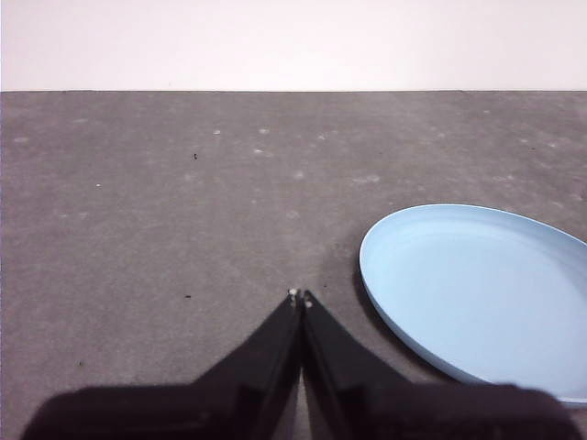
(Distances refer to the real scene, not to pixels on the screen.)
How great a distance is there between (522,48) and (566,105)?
14.2 cm

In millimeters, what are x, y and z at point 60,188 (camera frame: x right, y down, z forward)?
(-241, -33, 421)

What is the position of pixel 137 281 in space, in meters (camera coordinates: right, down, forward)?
(-0.122, 0.045, 0.311)

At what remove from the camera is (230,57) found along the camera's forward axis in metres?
0.72

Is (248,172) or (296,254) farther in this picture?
(248,172)

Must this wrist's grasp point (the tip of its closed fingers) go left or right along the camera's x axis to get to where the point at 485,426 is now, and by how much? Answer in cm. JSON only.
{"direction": "right", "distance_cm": 2.2}

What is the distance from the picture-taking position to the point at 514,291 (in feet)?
1.05

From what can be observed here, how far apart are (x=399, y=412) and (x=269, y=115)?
24.72 inches

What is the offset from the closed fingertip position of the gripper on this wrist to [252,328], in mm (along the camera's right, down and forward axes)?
(-33, 42, 155)

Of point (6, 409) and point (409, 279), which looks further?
point (409, 279)

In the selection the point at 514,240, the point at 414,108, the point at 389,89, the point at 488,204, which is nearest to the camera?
the point at 514,240

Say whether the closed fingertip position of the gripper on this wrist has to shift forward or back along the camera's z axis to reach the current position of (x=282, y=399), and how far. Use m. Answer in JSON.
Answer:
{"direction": "back", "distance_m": 0.030}

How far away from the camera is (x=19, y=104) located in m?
0.63

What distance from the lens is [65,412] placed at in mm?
53

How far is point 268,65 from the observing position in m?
0.74

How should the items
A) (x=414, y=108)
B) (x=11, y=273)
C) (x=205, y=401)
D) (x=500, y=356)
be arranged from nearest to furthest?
(x=205, y=401)
(x=500, y=356)
(x=11, y=273)
(x=414, y=108)

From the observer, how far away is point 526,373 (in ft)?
0.84

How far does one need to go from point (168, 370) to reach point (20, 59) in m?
0.65

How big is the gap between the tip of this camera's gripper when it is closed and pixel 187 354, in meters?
0.16

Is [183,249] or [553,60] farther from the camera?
[553,60]

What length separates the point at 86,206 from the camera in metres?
0.40

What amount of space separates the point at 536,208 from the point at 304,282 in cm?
28.3

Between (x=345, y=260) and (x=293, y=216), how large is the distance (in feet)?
0.26

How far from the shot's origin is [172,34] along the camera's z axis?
0.68 m

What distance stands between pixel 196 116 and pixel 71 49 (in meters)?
0.24

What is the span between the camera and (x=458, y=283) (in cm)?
32.6

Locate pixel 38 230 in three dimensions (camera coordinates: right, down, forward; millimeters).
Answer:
(-225, 8, 358)
